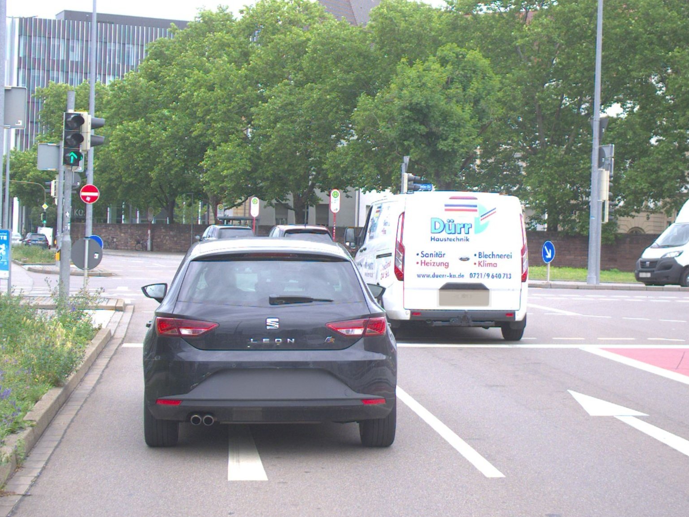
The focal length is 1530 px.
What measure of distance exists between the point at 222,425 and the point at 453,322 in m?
10.1

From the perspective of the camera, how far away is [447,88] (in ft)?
237

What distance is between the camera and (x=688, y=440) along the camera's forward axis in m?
11.7

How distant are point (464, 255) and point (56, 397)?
7.77 metres

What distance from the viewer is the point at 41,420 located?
11516 mm

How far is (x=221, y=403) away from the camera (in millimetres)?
9412

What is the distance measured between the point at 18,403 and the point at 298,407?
12.1 ft

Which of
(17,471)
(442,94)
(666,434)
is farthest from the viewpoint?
(442,94)

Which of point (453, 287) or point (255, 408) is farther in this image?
point (453, 287)

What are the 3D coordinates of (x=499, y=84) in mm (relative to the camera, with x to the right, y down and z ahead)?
(7654, -8549, 75977)

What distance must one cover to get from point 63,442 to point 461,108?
2451 inches

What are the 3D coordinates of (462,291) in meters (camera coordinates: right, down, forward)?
(1.50, 0.41, 19.42)

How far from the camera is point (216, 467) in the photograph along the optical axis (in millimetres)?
10119

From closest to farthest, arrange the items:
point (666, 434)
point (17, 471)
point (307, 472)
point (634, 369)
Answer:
point (17, 471) < point (307, 472) < point (666, 434) < point (634, 369)

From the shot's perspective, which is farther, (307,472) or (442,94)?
(442,94)

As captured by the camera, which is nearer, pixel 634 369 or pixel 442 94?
pixel 634 369

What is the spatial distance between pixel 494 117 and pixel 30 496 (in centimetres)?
6751

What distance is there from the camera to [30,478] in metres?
9.51

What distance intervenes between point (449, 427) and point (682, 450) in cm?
198

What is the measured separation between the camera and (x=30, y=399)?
36.3ft

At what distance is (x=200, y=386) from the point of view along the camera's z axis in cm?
942

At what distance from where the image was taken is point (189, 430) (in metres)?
9.47

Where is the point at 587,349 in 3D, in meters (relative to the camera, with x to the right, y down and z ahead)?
(3.19, 1.18, 20.16)
